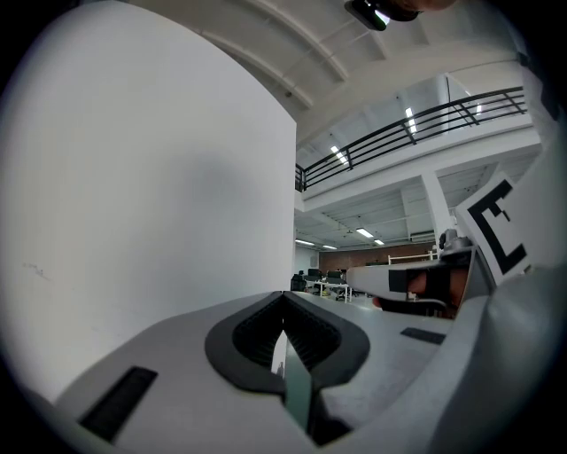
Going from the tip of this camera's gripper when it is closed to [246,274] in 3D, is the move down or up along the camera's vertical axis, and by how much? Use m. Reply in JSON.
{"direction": "down", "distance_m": 0.084}

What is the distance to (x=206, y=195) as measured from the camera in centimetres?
31.5

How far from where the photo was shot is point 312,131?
362.8 centimetres

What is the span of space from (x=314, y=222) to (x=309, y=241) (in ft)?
5.74

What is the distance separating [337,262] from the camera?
7.11 m

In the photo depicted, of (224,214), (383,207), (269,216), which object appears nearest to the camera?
(224,214)

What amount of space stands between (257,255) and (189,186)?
27.0 cm

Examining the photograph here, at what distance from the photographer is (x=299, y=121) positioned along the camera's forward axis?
407.3 centimetres

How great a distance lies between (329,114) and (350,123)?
1703 mm

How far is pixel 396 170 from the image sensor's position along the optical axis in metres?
1.66

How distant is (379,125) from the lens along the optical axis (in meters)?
3.71

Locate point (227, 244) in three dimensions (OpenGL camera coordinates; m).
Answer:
(-0.148, -0.046, -0.339)

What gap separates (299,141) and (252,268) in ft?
15.53

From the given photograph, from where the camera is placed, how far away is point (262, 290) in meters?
0.39

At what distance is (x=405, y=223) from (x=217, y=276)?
18.785 feet

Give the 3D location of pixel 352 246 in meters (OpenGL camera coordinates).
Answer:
(3.753, -1.036, -6.751)

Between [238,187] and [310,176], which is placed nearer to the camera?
[238,187]

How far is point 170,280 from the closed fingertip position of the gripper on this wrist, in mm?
286

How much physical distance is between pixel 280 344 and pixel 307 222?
4.18m

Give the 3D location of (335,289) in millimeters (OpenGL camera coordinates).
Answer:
(2468, -2952, -5741)

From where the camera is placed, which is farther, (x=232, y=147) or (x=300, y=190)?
(x=300, y=190)

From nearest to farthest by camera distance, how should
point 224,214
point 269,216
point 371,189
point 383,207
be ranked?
point 224,214
point 269,216
point 371,189
point 383,207

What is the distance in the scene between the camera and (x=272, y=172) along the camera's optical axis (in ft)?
1.66

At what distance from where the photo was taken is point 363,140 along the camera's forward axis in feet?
7.98

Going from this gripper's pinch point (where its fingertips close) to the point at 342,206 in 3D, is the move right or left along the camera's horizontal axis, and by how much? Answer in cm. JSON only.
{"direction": "right", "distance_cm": 148.2}

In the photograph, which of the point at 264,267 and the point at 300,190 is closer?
the point at 264,267

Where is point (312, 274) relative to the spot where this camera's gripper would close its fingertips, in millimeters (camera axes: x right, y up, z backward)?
(1445, -2301, -6231)
